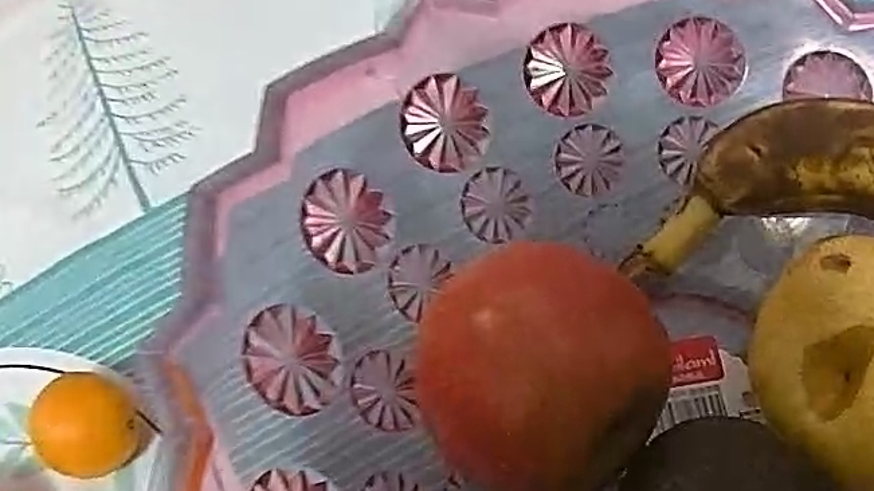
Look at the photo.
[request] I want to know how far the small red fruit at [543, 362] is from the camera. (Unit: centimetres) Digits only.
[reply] 18.6
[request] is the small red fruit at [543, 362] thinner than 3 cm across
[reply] No.
